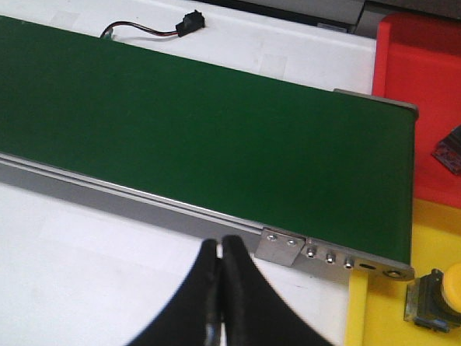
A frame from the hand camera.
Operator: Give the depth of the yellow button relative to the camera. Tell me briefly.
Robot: 0.268m, roughly.
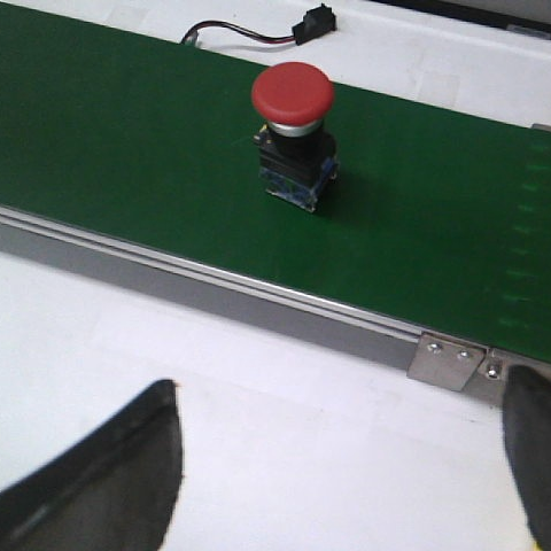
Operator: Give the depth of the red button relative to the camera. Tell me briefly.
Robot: 0.258m, roughly.
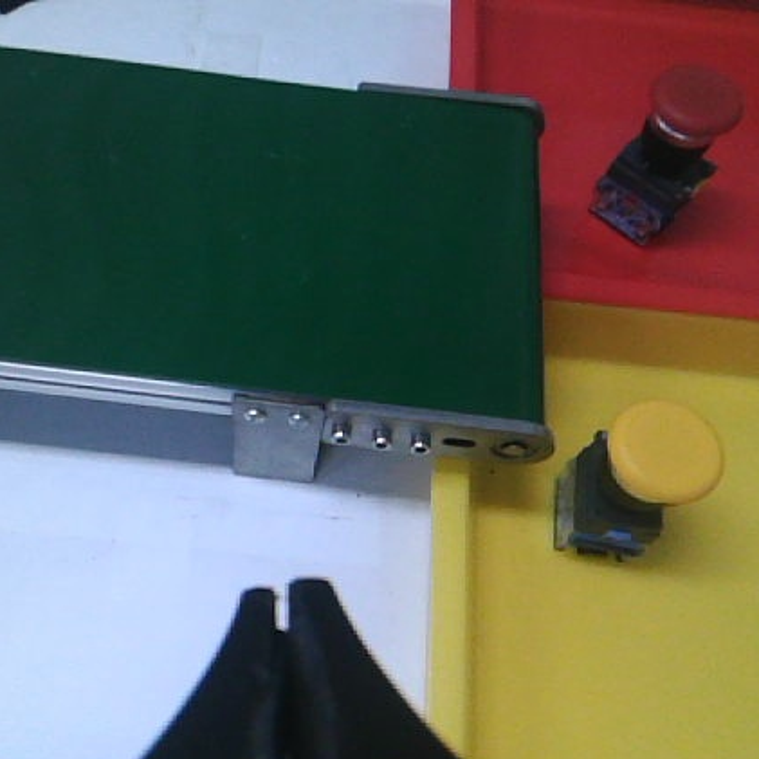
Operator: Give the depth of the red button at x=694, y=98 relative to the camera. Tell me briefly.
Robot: 0.371m, roughly.
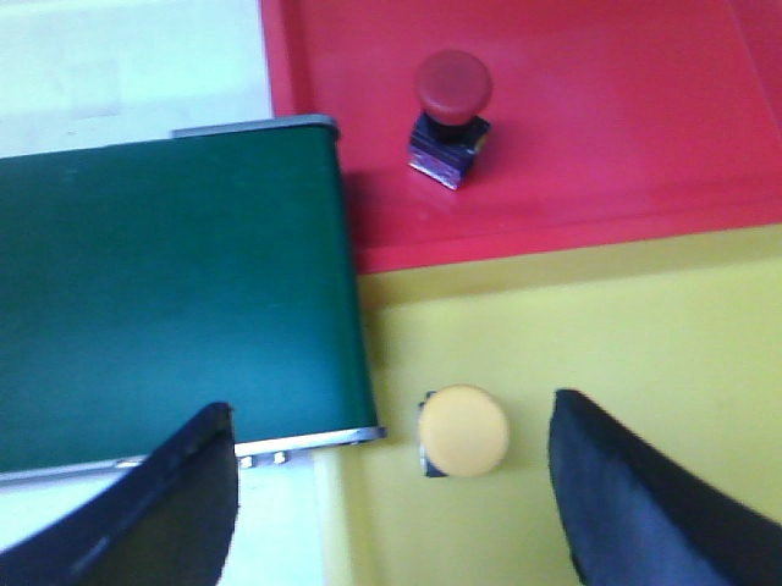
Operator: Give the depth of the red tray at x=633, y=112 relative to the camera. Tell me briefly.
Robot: 0.383m, roughly.
